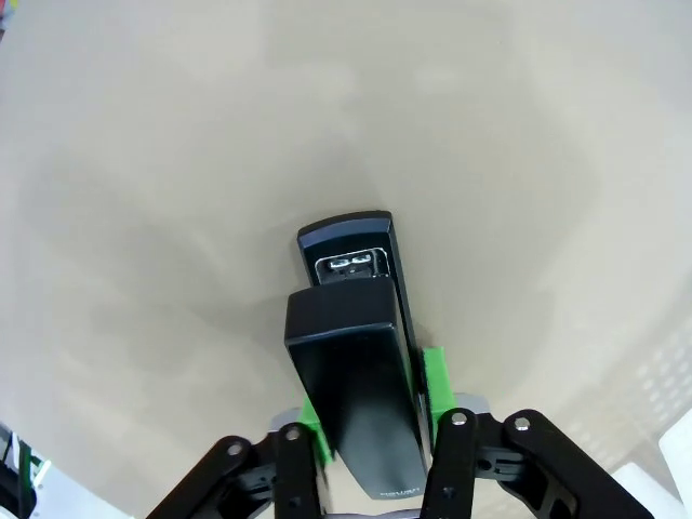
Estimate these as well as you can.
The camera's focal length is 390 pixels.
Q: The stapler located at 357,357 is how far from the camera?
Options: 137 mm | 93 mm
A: 93 mm
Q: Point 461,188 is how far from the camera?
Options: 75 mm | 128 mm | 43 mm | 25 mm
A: 128 mm
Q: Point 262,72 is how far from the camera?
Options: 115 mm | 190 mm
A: 115 mm
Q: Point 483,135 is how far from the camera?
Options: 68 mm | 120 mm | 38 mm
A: 120 mm
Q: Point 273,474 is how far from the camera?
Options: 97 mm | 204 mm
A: 97 mm
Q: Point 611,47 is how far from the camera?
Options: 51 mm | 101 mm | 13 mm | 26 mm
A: 101 mm
